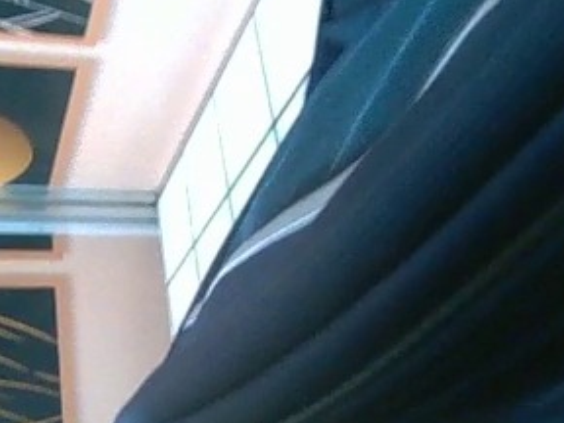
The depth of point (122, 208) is 902 mm.
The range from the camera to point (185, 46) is 684 mm.
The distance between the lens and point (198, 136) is 731 mm.
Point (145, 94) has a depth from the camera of 737 mm.
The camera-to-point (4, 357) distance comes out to 790 mm.
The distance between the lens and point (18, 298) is 826 mm.
